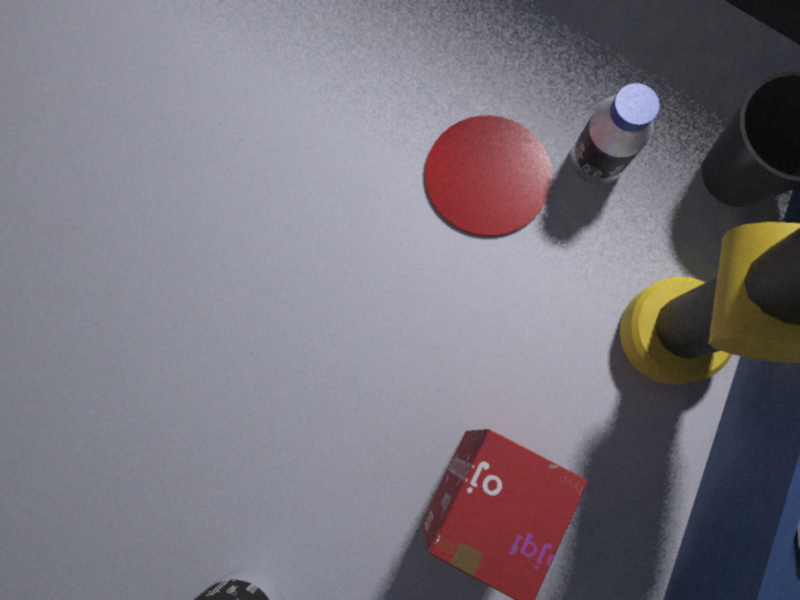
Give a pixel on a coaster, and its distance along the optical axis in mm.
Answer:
(488,175), 569 mm

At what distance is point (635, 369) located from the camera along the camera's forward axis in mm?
543

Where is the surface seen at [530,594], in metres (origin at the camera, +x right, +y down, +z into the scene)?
(0.071, 0.160, 0.382)

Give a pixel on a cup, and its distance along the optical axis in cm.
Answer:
(769,139), 55.8 cm

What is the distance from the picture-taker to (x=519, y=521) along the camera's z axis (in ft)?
1.276

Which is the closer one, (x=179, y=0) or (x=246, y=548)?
(x=246, y=548)

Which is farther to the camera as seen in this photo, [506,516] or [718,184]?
[718,184]

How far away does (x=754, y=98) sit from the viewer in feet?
1.669

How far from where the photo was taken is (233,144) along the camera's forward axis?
1.894ft

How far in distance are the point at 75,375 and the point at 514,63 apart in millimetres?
434

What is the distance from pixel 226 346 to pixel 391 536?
19.0cm

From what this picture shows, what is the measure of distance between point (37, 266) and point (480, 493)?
1.293 feet

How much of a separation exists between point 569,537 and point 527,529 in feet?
0.494

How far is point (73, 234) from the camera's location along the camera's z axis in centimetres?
56.2

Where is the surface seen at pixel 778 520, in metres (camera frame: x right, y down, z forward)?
(0.220, 0.128, 0.409)

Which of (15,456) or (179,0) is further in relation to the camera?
(179,0)

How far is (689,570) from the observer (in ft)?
1.607

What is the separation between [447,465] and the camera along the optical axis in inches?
20.83

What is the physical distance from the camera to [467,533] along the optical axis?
38.8 centimetres
